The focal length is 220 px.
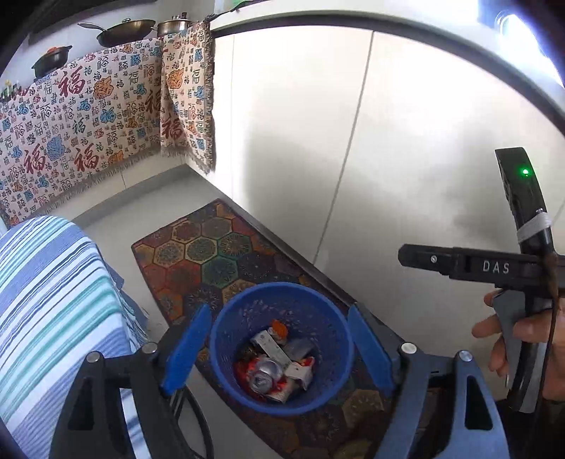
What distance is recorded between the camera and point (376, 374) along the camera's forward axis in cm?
6.9

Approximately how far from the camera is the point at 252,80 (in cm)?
42.7

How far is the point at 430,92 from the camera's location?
19.9 cm

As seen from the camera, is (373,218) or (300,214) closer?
(373,218)

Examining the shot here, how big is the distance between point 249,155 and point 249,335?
0.492 m

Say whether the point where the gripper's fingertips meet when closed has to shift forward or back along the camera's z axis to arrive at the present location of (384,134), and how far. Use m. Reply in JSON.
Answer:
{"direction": "forward", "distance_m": 0.169}

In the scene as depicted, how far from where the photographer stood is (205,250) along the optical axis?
2.437ft

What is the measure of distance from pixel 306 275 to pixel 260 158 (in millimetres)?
400

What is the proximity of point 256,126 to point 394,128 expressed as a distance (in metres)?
0.359

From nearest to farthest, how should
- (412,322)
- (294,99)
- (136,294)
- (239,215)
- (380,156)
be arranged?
(380,156) < (294,99) < (412,322) < (136,294) < (239,215)

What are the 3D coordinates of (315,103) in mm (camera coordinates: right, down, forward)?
(74, -275, 357)

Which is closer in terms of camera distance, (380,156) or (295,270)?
(380,156)

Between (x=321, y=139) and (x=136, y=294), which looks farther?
(x=136, y=294)

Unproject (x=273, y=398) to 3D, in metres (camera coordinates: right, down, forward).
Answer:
(-0.010, 0.347, 0.398)

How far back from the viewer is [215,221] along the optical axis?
84.7cm

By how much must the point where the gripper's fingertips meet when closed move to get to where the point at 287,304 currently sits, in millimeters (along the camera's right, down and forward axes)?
(20, 94, 320)

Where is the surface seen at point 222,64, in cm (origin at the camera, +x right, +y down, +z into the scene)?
(-16.0, -52.3, 45.6)

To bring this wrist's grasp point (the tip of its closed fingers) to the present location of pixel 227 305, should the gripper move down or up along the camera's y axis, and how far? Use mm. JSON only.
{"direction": "down", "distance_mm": 69}

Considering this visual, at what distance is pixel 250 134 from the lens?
1.773ft

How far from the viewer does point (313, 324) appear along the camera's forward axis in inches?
18.04

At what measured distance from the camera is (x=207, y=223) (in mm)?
832

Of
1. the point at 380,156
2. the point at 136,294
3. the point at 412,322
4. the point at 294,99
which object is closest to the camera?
the point at 380,156

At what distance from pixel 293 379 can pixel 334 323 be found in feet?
0.575

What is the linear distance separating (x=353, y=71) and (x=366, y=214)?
27.9 cm

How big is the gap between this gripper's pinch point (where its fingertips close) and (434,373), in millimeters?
97

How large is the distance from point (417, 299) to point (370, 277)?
131mm

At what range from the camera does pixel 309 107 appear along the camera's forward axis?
1.225 ft
